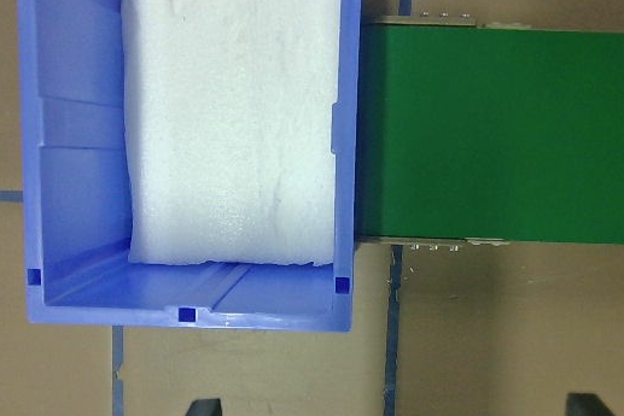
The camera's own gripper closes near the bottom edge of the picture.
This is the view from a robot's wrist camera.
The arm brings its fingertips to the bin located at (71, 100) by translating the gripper 197mm left, 105mm up and 224mm forward.
